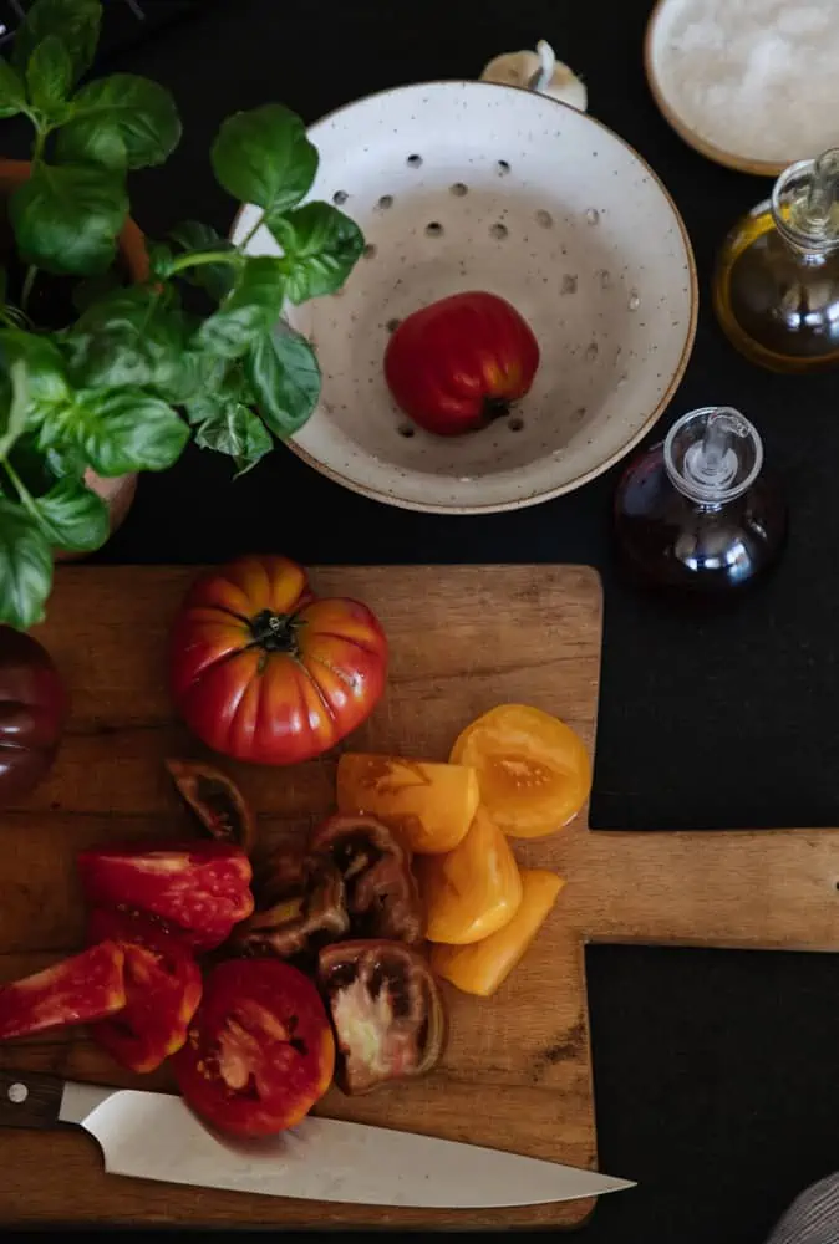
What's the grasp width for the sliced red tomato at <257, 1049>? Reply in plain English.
My estimate is 2.7 in.

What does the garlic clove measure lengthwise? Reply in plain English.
close to 2.1 in

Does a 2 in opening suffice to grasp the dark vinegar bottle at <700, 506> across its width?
No.

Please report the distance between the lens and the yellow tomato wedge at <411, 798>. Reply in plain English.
It's 38.5 in away.

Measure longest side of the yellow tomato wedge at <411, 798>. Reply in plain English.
Somewhere around 2.7 in.

